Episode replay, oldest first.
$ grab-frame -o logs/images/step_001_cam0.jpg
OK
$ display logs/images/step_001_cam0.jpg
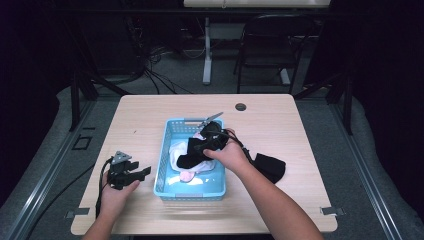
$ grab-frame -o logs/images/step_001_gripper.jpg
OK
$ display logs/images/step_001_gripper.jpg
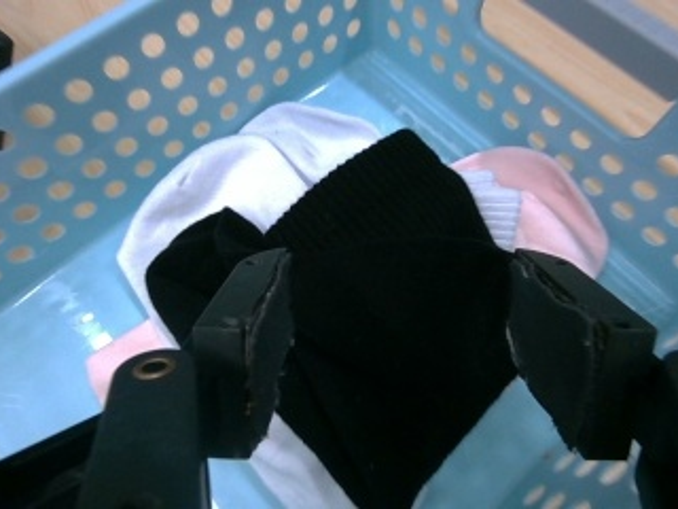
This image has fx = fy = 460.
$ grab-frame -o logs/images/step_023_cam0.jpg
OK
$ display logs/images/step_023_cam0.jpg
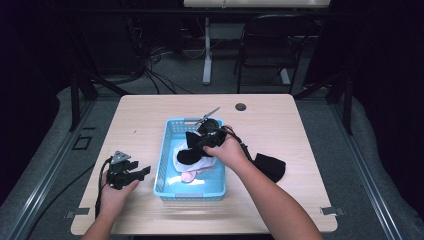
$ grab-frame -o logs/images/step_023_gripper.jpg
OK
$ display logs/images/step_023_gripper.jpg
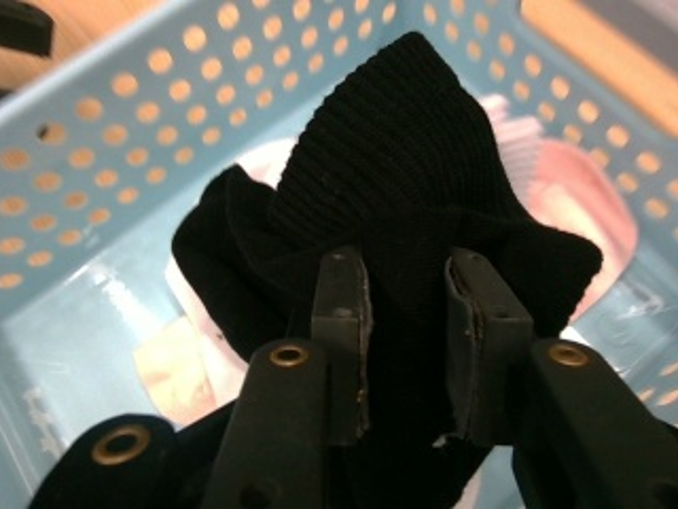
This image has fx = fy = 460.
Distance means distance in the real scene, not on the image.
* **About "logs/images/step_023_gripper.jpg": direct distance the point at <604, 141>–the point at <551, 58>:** 3.9 cm.
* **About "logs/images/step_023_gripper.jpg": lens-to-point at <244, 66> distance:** 19.3 cm.
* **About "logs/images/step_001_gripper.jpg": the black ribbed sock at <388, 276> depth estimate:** 13.5 cm.
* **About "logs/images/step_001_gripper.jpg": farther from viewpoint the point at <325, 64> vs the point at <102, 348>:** The point at <325, 64>.
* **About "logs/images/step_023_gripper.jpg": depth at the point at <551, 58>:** 17.7 cm.
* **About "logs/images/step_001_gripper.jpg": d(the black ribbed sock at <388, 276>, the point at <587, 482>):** 8.1 cm.
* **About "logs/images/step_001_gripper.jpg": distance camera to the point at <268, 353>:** 8.2 cm.
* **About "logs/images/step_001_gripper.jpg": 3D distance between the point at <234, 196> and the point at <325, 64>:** 8.8 cm.
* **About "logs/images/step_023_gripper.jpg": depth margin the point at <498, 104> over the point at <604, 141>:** 3.7 cm.
